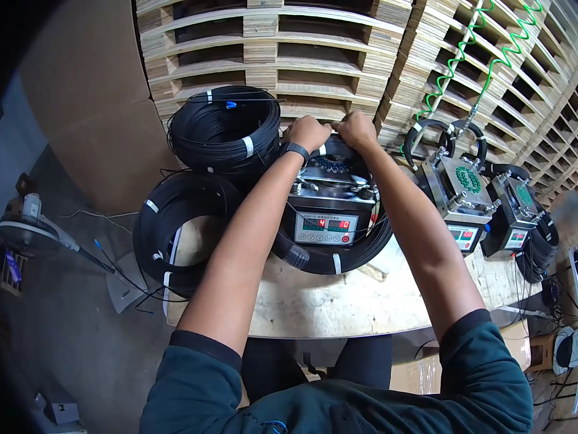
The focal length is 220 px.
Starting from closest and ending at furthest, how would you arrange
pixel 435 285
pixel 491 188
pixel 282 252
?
pixel 435 285 < pixel 282 252 < pixel 491 188

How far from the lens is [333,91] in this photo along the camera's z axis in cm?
82.2

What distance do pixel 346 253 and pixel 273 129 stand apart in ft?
1.26

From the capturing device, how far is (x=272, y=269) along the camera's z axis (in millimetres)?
644

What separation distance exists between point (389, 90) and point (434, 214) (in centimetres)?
80.7

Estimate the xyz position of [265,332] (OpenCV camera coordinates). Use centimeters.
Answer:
(-7.2, 31.0, 54.6)

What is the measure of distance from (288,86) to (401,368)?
1.20 metres

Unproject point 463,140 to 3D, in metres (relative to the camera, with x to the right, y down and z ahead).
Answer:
(0.929, -0.442, 0.881)

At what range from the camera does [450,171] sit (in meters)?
0.52

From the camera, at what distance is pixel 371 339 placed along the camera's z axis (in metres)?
0.60

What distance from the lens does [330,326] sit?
56.0 cm

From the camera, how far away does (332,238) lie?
559mm

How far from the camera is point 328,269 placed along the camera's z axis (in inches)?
20.89

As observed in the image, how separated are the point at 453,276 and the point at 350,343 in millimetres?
524

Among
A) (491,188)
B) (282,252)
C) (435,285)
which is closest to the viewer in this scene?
(435,285)

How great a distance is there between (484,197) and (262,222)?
0.65 m

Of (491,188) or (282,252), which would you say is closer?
(282,252)

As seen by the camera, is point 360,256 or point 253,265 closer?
point 253,265

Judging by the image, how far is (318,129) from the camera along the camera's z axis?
1.394ft

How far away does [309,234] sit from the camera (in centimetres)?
55.6

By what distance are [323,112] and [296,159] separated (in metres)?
0.69

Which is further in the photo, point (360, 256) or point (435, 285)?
point (360, 256)

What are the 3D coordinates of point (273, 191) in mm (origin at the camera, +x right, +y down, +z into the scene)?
(-22, -36, 320)
